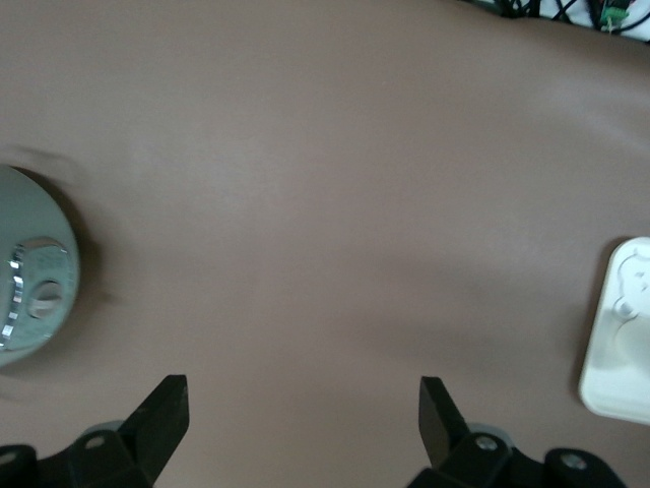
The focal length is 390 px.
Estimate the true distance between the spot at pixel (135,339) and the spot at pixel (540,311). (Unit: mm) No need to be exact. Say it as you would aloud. five hundred eleven millimetres
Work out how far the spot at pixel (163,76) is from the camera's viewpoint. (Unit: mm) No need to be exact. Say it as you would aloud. four hundred seventy-seven millimetres
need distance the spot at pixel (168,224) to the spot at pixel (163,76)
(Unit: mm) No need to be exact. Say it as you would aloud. one hundred eighty millimetres
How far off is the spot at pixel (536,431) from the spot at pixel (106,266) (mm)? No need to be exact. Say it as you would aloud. five hundred eighty-four millimetres
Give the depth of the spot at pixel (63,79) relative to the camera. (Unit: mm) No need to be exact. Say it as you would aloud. four hundred eighty millimetres
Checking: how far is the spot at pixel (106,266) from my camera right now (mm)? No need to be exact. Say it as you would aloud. four hundred ninety-five millimetres
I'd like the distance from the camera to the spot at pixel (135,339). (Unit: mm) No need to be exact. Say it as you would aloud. five hundred millimetres
